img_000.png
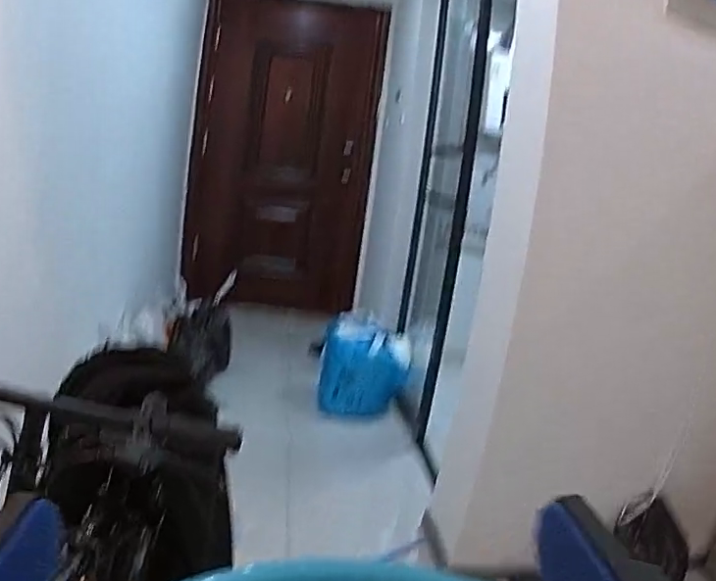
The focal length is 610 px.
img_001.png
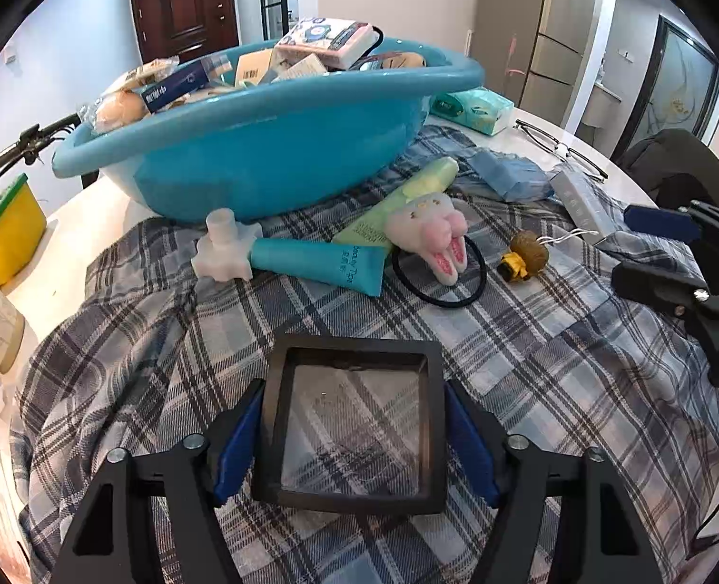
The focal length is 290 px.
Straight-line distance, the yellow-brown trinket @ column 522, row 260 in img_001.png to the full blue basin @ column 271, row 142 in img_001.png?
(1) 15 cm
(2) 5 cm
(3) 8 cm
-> (1)
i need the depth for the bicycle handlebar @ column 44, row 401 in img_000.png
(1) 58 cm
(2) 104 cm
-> (1)
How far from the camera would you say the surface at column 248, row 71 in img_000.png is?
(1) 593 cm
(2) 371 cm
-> (2)
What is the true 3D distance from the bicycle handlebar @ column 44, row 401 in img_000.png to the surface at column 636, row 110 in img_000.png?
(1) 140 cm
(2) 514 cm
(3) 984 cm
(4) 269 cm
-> (1)
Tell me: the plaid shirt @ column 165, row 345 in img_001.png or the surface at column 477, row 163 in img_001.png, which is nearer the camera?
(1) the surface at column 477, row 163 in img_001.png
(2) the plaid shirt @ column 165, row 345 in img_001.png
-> (2)
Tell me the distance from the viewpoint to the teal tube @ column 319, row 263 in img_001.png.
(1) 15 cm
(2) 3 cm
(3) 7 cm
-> (1)
